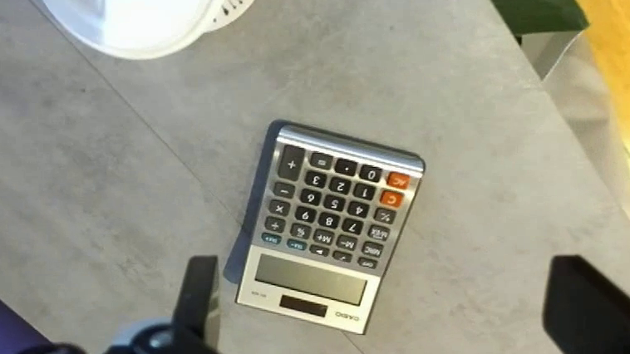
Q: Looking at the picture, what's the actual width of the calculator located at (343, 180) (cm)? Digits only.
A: 9.7
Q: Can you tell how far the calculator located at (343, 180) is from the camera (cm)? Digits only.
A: 40.4
